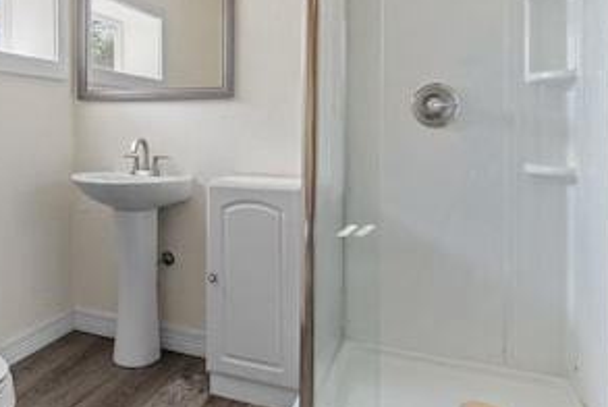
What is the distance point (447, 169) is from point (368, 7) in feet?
2.28

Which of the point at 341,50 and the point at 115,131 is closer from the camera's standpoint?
the point at 341,50

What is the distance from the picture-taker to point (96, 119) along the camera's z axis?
2521 mm

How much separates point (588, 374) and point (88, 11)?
7.94 feet

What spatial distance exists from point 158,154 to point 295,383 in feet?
3.69

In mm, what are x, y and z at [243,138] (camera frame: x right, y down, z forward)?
(-280, -294, 2409)

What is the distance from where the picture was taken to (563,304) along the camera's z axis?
7.38ft

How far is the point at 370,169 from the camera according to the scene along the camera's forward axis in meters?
2.11

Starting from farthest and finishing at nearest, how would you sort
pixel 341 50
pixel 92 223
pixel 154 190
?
pixel 92 223
pixel 154 190
pixel 341 50

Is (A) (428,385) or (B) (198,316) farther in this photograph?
(B) (198,316)

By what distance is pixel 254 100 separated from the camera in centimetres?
238

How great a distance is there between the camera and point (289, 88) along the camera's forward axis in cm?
235

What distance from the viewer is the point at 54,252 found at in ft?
8.10

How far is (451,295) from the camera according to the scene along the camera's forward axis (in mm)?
2350

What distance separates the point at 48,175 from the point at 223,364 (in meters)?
1.16

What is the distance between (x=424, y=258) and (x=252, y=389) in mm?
835

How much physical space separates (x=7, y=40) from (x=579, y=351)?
98.8 inches

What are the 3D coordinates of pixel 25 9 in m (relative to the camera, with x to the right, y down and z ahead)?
(-1.31, -0.91, 2.26)

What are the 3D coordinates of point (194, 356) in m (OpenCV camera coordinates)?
(-0.52, 0.69, 2.55)

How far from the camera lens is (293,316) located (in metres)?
2.13

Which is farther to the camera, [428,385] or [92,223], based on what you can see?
[92,223]

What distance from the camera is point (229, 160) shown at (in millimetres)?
2432

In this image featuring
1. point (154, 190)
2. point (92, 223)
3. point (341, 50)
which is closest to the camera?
point (341, 50)
